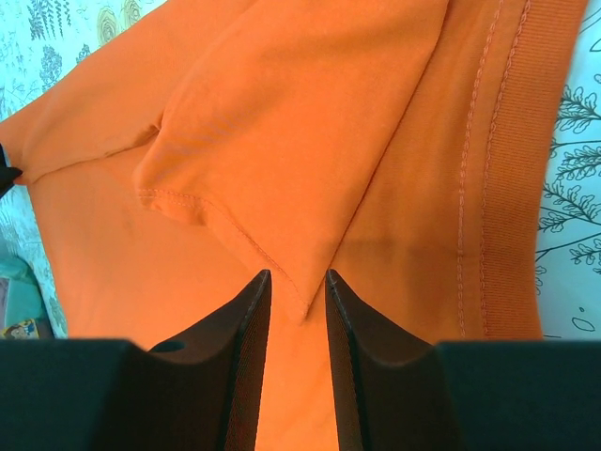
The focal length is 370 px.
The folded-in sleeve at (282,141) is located 8 centimeters from the end effector's fingertips.
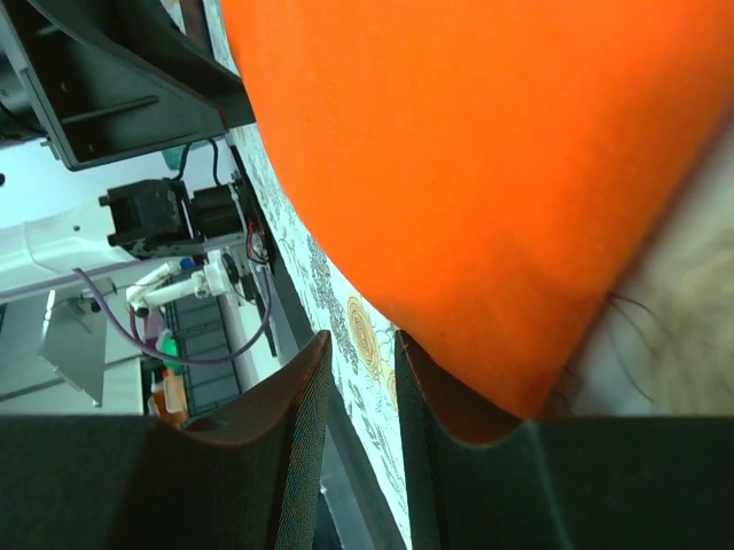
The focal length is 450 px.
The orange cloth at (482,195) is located 7 centimeters from the end effector's fingertips.
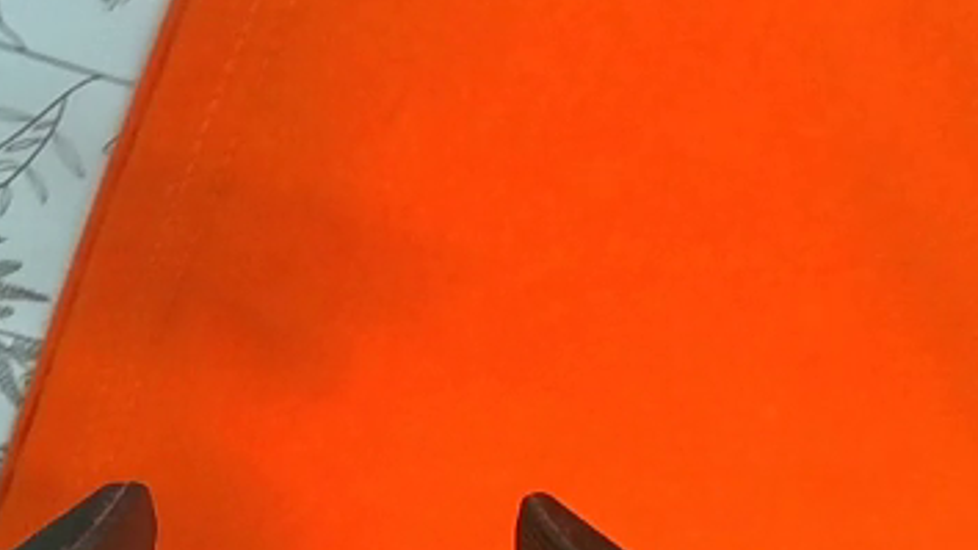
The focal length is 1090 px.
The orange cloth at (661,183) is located 10 centimeters from the end effector's fingertips.
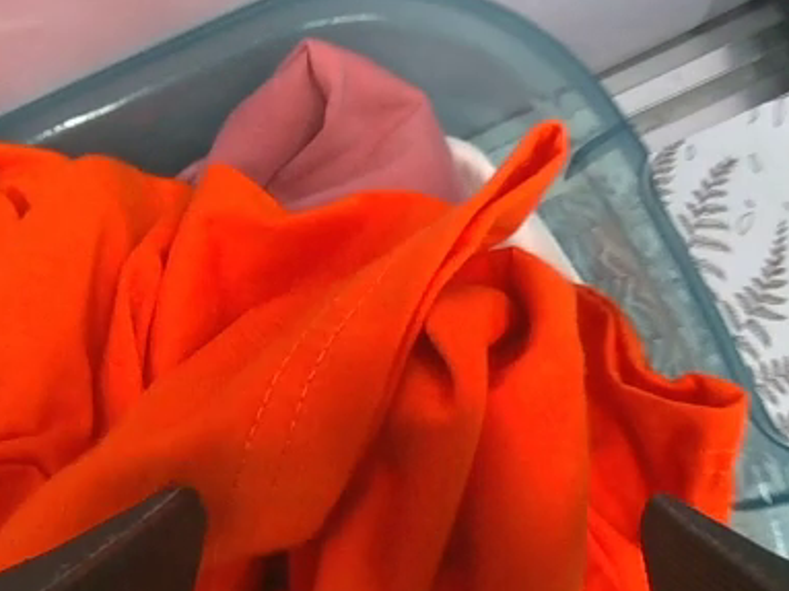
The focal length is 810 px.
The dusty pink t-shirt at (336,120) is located 12 centimeters from the end effector's fingertips.
